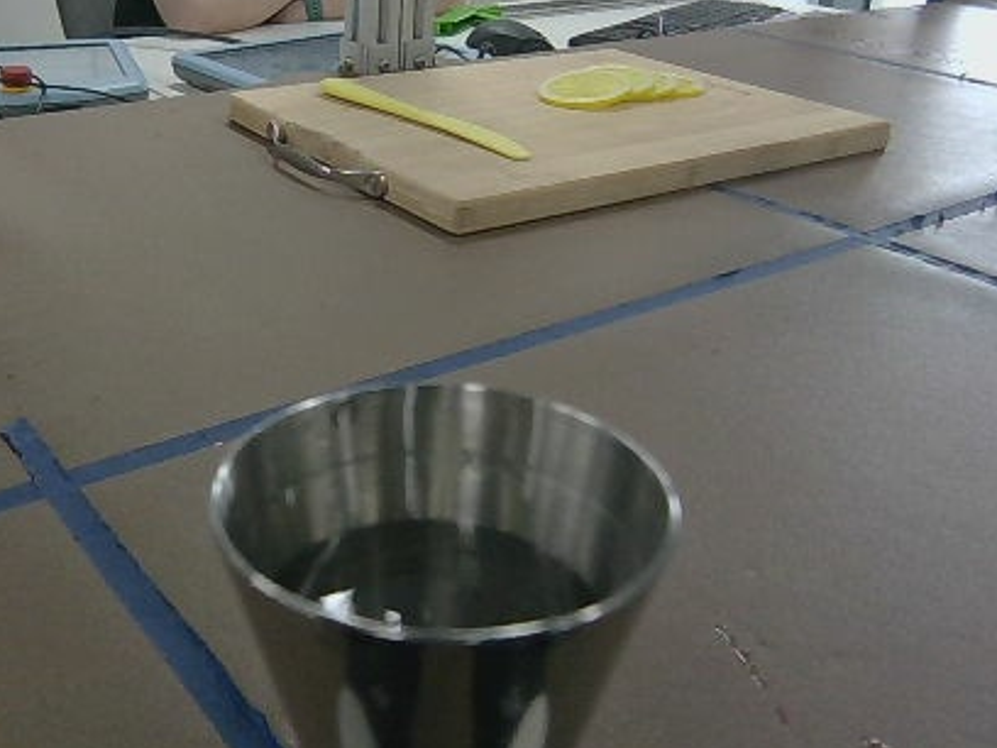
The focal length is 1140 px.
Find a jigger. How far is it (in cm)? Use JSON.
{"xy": [445, 553], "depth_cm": 19.7}
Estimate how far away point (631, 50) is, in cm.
95.5
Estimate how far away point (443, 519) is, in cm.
19.9
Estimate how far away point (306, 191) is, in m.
0.590
